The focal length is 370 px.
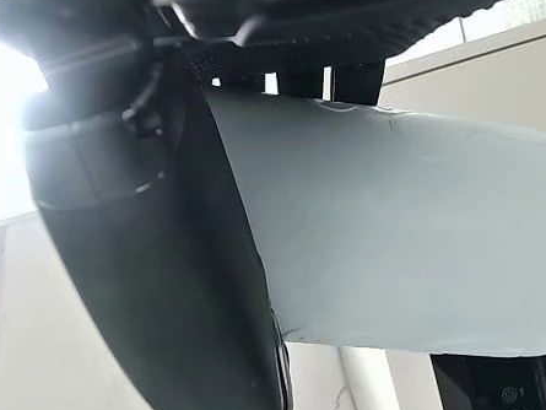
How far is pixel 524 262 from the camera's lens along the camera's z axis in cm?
9.1

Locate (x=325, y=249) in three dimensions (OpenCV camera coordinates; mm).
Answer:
(12, 10, 84)

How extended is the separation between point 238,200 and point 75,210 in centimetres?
2.9

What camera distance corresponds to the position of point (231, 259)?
0.213ft

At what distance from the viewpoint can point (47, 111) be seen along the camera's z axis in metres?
0.051

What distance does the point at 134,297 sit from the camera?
0.197 feet

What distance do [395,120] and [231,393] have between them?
0.235ft

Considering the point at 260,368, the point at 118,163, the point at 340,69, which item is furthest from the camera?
the point at 340,69

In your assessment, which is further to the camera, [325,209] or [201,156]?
[325,209]

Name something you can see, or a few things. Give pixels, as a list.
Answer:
- cup (400, 227)

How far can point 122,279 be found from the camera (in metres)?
0.058

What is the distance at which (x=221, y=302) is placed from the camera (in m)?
0.064

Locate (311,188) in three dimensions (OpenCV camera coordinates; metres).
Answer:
(0.008, -0.004, 0.083)

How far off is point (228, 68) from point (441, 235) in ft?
0.205

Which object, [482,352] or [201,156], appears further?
[482,352]

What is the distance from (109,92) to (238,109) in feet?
0.129

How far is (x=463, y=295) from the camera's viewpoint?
0.091 m

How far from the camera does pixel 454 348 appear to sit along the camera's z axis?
0.096 meters
